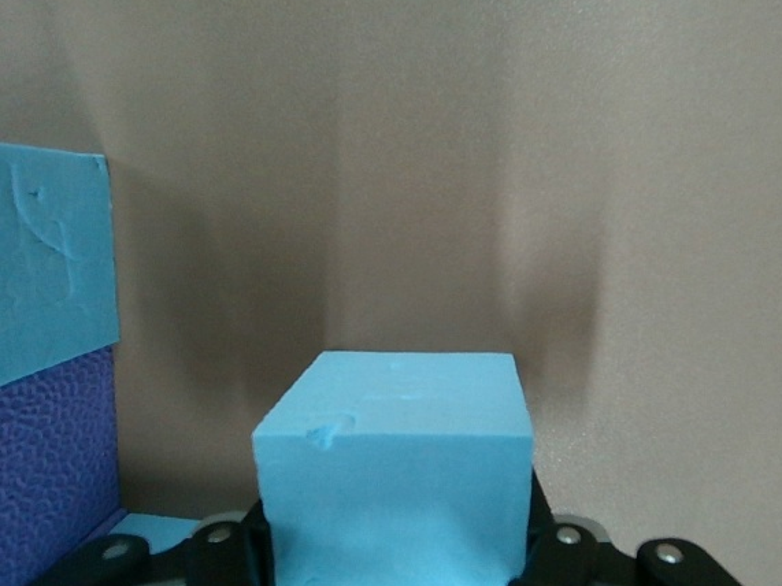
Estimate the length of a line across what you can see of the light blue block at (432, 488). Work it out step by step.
Actual span: about 5.7 cm
Opposite edges: (260, 488), (529, 488)
Span in pixels = 529 - 260 = 269 px
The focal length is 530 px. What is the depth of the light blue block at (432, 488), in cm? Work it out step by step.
Depth = focal length * actual span / span in pixels = 530 * 5.7 / 269 = 11.2 cm
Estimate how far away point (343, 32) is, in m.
0.151
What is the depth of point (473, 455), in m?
0.109
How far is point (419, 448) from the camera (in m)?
0.110
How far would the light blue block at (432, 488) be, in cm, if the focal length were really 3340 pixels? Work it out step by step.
Depth = focal length * actual span / span in pixels = 3340 * 5.7 / 269 = 70.8 cm
